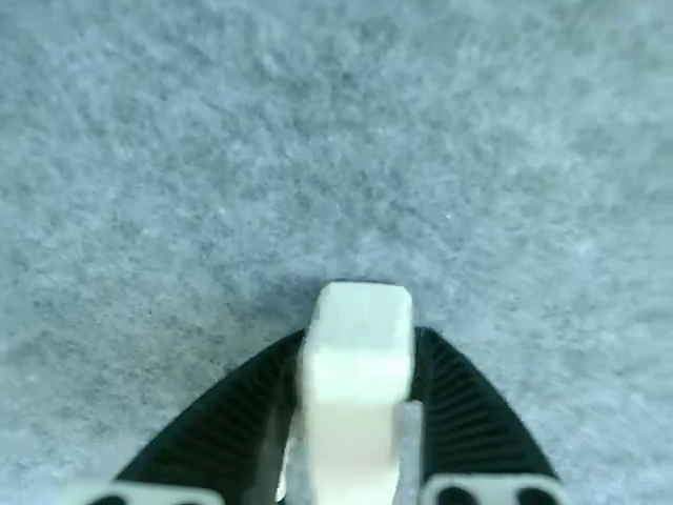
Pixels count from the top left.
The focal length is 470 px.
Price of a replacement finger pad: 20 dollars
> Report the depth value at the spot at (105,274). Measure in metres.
Approximately 0.144 m.
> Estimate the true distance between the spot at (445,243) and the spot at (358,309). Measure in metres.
Approximately 0.030 m.
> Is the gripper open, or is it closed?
The gripper is closed around a pale object.
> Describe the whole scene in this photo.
A gripper with dark, ridged fingers reaches in from the bottom of the view, with a pale, blocky object between its fingers. Behind it is a mottled blue-grey surface that is otherwise bare.
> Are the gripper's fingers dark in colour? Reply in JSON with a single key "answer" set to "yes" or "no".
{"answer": "yes"}
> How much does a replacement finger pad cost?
A replacement finger pad costs 20 dollars.
